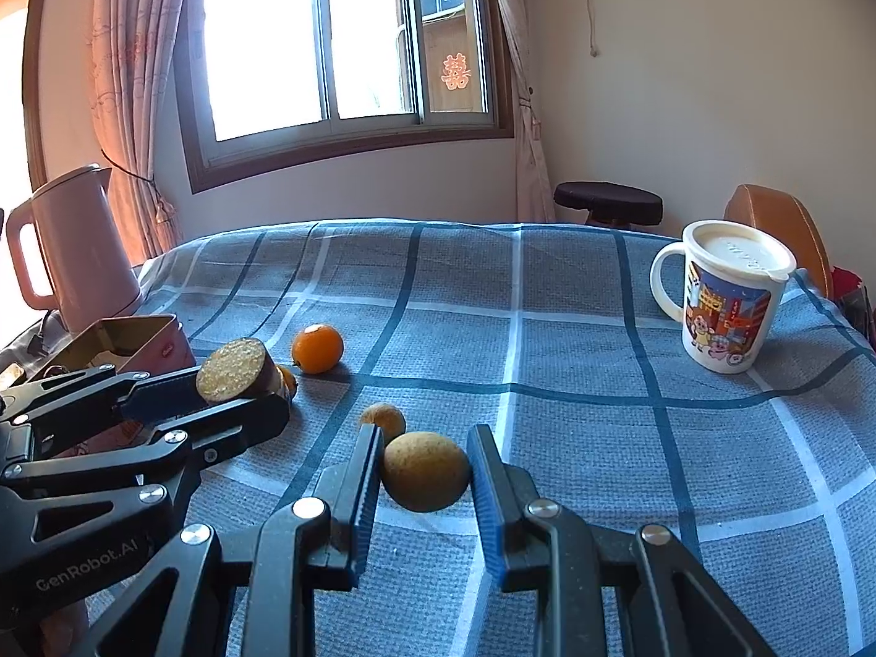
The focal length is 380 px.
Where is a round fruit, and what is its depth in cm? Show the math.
Position in the image: (316, 350)
Edge pixels: (291, 349), (343, 349)
Size in pixels = 343 - 291 = 52 px
Actual size ~ 4.0 cm
Depth = focal length * actual size / size in pixels = 380 * 4.0 / 52 = 29.2 cm
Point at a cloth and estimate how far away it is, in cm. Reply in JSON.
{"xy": [539, 334], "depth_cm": 30.1}
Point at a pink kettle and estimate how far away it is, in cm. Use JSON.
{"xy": [106, 292], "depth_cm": 38.8}
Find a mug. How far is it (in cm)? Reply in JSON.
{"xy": [738, 270], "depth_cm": 18.3}
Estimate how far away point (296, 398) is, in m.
0.253
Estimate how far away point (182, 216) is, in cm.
101.7
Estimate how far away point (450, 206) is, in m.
1.914
